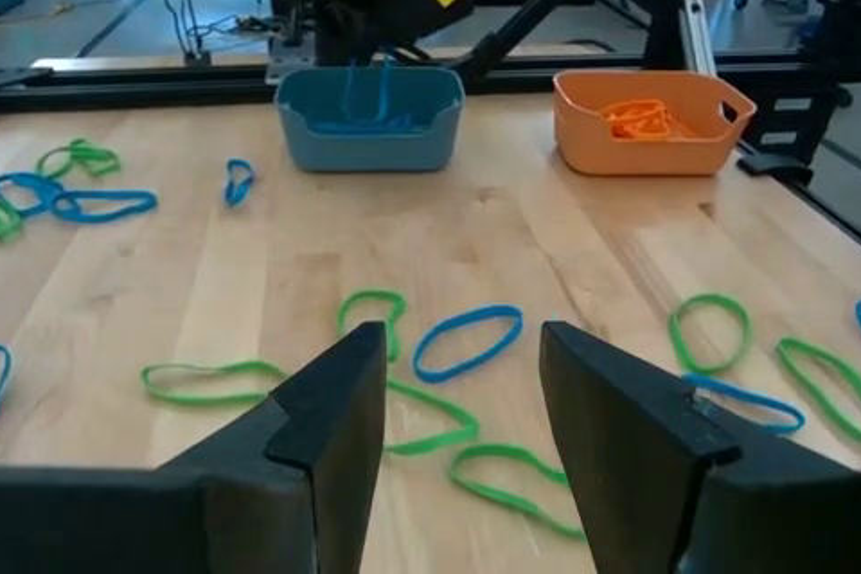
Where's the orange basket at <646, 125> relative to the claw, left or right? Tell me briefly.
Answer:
Right, I think.
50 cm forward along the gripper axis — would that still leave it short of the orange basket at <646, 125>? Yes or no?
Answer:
no
